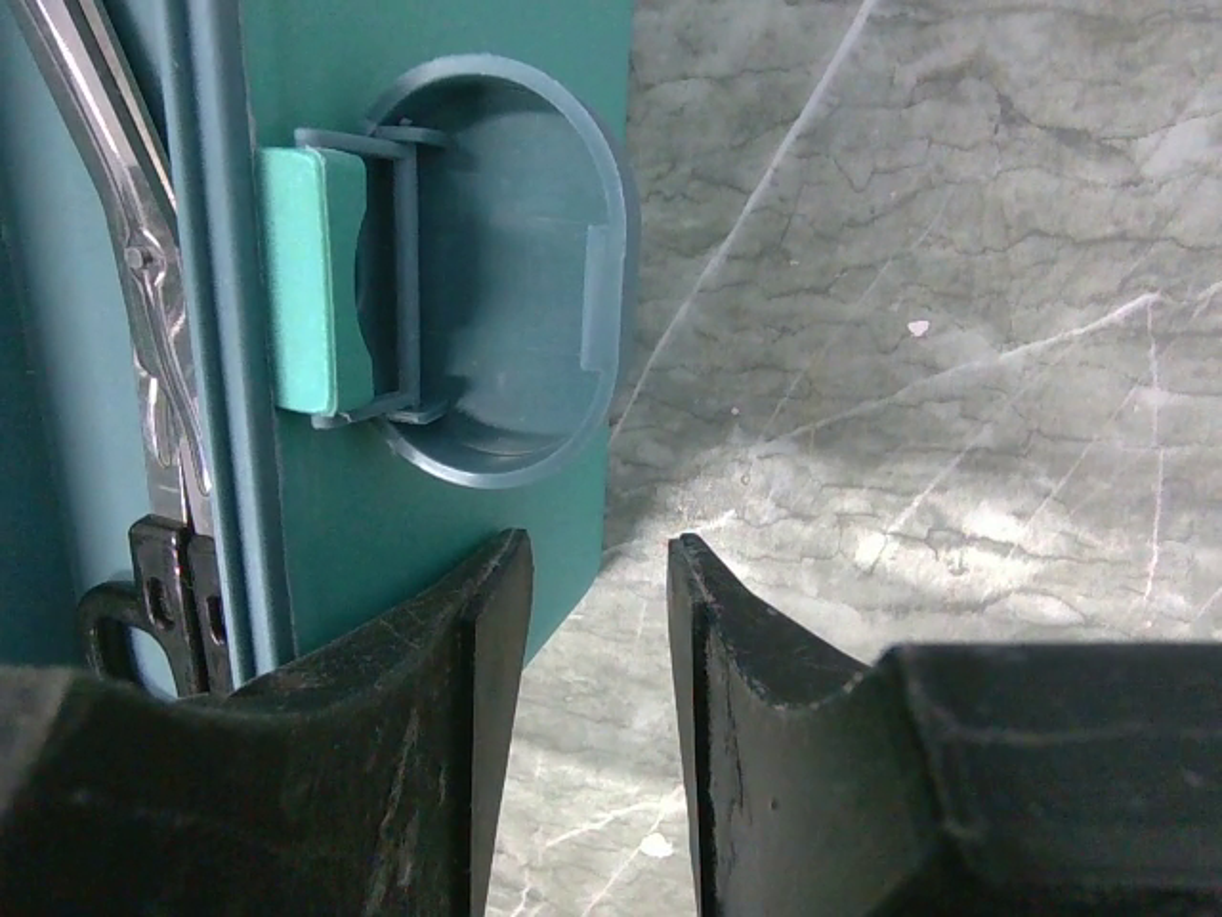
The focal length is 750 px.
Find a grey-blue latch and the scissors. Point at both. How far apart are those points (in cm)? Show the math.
Grey-blue latch: at (489, 272), depth ≈ 12.4 cm
Scissors: at (172, 606), depth ≈ 12.9 cm
Offset in the image plane ≈ 7.9 cm
Depth offset = 12.9 − 12.4 = 0.5 cm
Total distance = √(offset in the image plane² + depth offset²) = √(7.9² + 0.5²) = 7.9 cm
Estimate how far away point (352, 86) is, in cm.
10.3
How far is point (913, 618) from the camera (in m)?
0.192
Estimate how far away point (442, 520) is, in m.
0.139
